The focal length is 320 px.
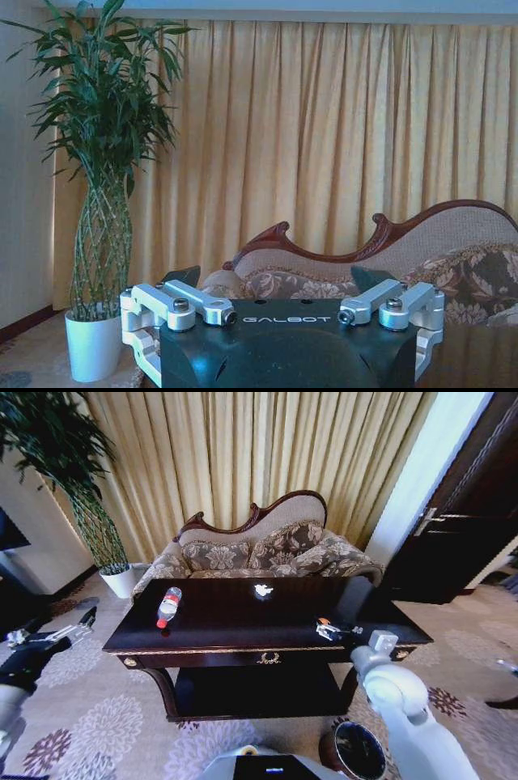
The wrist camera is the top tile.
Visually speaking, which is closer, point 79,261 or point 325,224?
point 79,261

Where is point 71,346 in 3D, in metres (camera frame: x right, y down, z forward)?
(-1.023, 0.804, 1.714)

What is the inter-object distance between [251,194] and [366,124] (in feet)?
3.318

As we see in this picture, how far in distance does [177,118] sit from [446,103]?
6.662 feet

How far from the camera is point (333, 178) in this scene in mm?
2408

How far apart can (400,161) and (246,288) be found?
61.00 inches

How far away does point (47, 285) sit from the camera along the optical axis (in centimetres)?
248.9

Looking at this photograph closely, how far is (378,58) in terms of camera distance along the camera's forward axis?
235.2 centimetres

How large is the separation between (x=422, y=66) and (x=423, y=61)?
0.037 meters

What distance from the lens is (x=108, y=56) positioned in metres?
1.873

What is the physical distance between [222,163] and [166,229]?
0.667 metres

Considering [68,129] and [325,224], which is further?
[325,224]

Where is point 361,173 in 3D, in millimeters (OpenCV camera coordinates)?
(750, -186, 2363)

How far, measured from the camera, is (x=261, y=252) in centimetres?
186.8

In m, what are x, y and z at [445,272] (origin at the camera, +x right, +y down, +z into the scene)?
(0.924, 0.368, 1.580)

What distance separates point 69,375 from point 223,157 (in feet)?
5.488

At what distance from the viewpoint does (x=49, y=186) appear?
96.69 inches

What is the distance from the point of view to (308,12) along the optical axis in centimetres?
222.1

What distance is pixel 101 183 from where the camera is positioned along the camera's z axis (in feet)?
5.802

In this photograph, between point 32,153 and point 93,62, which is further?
point 32,153

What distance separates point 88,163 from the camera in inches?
69.18
